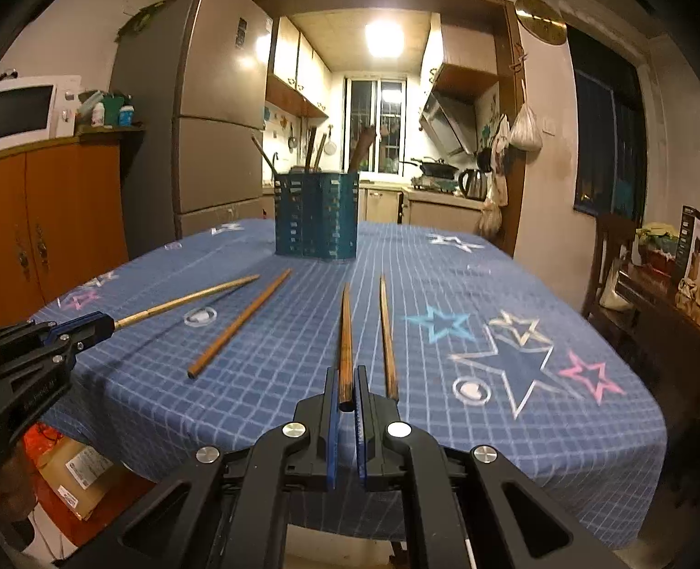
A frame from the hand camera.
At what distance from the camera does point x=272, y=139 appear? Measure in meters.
2.570 meters.

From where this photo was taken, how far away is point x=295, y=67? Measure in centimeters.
186.5 centimeters.

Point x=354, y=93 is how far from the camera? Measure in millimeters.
3062 millimeters.

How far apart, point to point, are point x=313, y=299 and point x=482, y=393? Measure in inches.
7.9 inches.

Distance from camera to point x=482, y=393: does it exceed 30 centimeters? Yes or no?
No.

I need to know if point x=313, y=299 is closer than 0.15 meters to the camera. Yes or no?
No.

